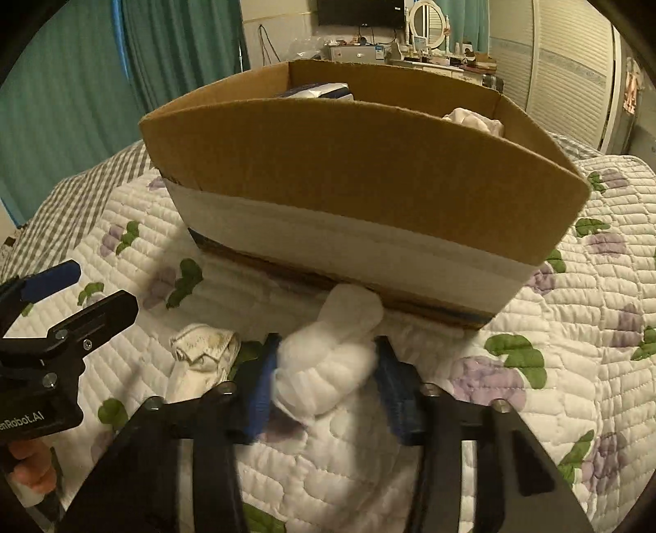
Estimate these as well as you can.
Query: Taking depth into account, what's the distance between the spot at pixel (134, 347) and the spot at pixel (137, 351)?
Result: 6 millimeters
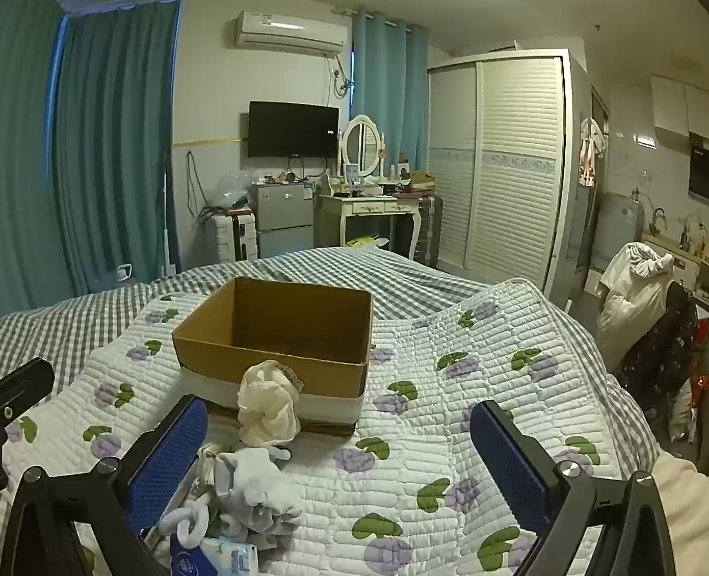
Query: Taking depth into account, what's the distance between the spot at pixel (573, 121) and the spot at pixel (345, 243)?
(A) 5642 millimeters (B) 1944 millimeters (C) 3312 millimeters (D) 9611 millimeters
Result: B
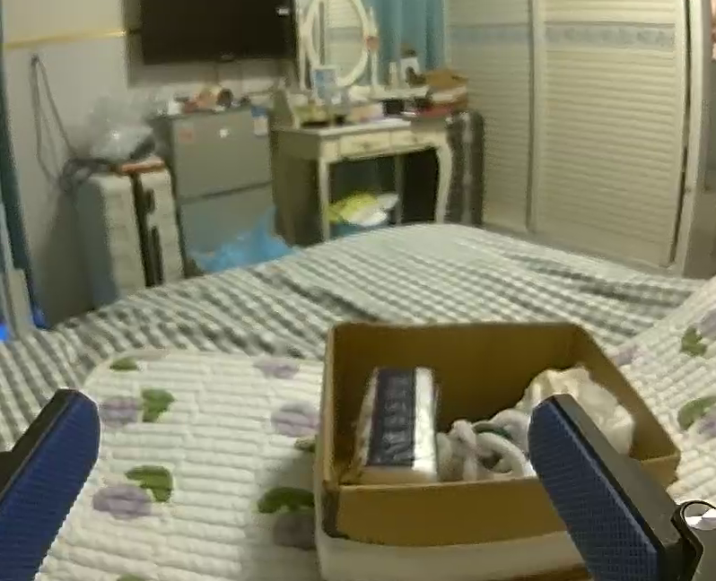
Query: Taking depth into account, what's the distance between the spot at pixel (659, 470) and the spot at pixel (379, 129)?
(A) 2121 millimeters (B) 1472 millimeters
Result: A
